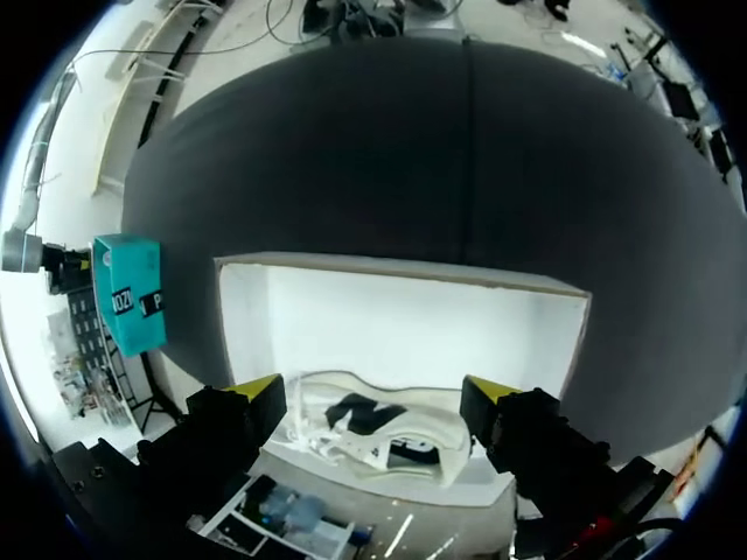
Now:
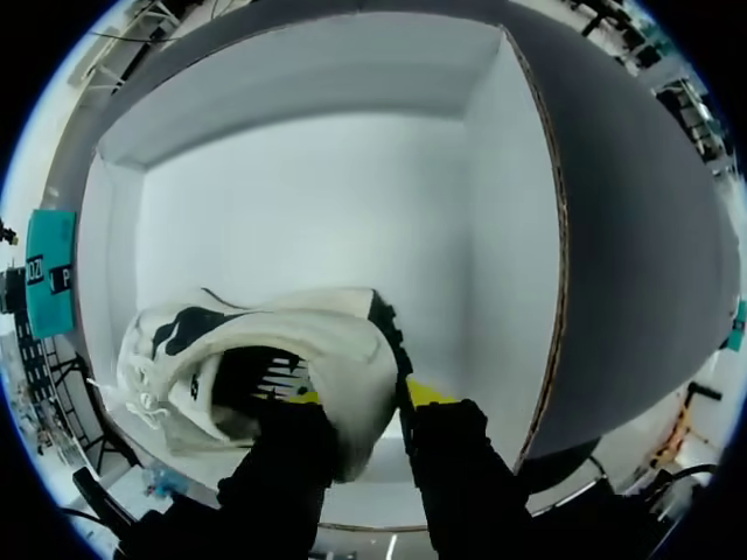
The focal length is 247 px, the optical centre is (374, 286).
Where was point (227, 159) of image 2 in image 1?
[365, 285]
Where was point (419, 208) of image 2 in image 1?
[499, 351]
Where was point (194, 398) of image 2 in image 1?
[375, 456]
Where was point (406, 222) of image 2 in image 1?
[489, 359]
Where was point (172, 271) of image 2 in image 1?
[317, 353]
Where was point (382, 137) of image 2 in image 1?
[486, 299]
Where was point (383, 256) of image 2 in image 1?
[472, 375]
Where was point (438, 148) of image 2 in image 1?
[520, 312]
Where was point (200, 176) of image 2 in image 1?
[339, 291]
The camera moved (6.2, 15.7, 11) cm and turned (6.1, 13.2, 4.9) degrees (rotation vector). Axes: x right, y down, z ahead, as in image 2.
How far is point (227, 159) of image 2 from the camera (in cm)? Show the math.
Match in image 1: (365, 285)
Lens distortion: too large to triangulate
Depth ~ 18.2 cm
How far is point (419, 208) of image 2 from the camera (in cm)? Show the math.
Match in image 1: (499, 351)
Lens distortion: too large to triangulate
Depth ~ 17.5 cm
